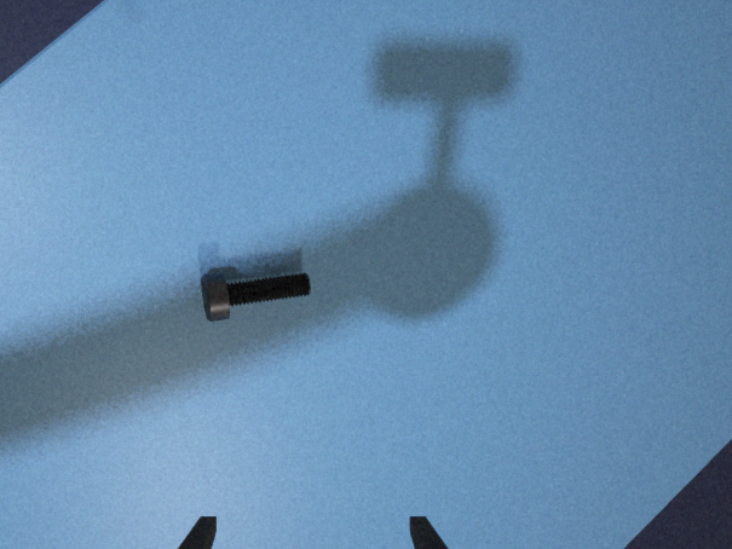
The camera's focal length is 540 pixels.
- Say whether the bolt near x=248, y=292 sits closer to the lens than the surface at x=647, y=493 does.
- Yes.
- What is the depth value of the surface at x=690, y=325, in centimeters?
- 54.0 centimeters from the camera.
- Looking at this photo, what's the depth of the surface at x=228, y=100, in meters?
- Estimated at 0.322 meters.
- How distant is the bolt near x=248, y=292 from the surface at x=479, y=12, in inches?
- Estimated: 9.7 inches.
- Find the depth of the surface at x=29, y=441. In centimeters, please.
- It's 32.1 centimeters away.
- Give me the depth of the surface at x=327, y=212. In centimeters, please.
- Maybe 36.6 centimeters.
